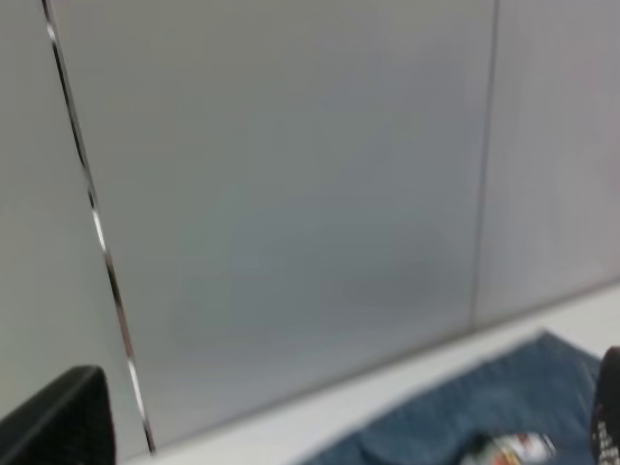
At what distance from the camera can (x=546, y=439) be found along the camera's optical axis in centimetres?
62.5

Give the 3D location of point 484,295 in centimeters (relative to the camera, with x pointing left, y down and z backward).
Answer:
(-20.4, 7.3, -79.3)

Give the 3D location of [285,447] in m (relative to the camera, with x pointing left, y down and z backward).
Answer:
(0.024, 0.212, -0.675)

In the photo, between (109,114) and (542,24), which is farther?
(542,24)

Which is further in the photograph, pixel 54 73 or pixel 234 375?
pixel 234 375

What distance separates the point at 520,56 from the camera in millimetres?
654

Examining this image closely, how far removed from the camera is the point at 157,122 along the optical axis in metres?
0.526

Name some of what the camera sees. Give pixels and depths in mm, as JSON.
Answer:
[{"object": "back wall", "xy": [298, 192], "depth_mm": 613}]

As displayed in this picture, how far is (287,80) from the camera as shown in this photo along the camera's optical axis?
0.557 meters

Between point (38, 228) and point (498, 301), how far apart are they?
52.2cm

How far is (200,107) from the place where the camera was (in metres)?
0.535

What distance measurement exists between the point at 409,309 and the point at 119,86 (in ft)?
1.308

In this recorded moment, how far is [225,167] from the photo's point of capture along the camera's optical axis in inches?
22.39

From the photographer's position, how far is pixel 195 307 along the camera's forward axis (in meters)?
0.620

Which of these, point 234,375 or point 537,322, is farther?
point 537,322

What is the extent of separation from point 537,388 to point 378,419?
0.560ft

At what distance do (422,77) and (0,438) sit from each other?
1.883ft

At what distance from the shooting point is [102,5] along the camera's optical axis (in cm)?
47.1
